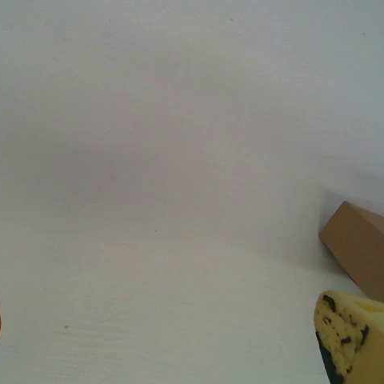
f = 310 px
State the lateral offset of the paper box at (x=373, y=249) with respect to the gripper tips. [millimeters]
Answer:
Best guess: 159 mm to the right.
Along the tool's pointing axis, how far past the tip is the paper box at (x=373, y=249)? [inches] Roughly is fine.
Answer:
5 in.
